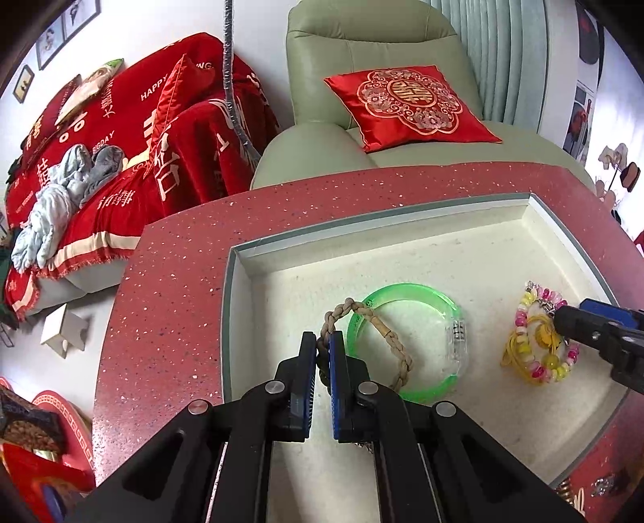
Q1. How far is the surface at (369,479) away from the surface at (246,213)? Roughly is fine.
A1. Approximately 26 cm.

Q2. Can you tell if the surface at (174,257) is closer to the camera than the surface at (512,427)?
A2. No.

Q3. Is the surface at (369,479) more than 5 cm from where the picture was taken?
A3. Yes.

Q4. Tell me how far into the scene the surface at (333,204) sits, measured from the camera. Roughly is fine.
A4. Approximately 25 cm.

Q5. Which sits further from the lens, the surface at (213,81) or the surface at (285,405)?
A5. The surface at (213,81).

